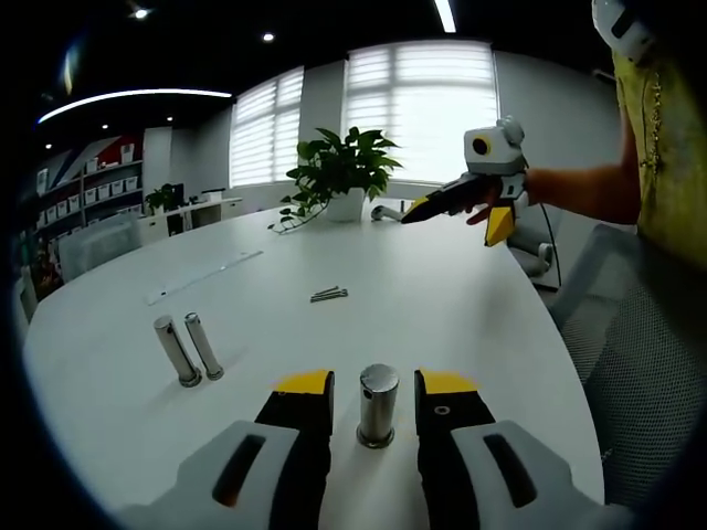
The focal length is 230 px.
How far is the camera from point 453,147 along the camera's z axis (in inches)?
79.42

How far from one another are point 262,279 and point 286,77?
3772mm

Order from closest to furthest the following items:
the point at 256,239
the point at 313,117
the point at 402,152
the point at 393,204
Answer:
the point at 256,239 → the point at 393,204 → the point at 402,152 → the point at 313,117

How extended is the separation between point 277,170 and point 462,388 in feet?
11.83

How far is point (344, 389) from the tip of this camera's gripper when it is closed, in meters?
0.07

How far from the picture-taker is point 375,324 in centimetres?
26.1

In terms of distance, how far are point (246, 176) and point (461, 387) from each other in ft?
13.77

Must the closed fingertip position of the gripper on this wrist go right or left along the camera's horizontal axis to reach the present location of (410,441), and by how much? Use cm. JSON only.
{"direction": "right", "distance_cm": 2.4}

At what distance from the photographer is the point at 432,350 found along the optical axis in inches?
8.55

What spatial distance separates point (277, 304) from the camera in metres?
0.29

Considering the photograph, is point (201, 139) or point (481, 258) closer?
point (481, 258)

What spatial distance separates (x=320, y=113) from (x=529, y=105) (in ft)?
7.95

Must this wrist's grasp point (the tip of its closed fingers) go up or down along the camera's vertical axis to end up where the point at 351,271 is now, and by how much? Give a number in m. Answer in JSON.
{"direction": "up", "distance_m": 0.056}

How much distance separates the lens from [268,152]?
3002 mm

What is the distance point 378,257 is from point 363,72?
2812mm

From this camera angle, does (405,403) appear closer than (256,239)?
Yes

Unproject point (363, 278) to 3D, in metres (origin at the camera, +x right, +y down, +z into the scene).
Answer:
(-0.010, 0.015, 0.377)

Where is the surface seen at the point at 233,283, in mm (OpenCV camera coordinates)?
(-230, 23, 345)

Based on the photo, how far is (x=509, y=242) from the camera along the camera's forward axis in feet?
5.51

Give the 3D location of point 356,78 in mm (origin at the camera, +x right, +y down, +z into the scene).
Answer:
(-168, -2292, 2115)

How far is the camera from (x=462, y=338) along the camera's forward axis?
23.4 centimetres

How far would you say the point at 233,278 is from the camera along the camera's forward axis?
0.36 m

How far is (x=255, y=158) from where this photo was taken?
313.8 cm

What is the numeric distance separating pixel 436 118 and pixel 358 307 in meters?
2.42

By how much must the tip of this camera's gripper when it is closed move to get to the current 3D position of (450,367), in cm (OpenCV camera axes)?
(7.0, 3.2, 7.9)

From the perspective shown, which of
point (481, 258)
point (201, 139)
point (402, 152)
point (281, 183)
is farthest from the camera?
point (201, 139)

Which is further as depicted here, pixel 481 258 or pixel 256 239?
pixel 256 239
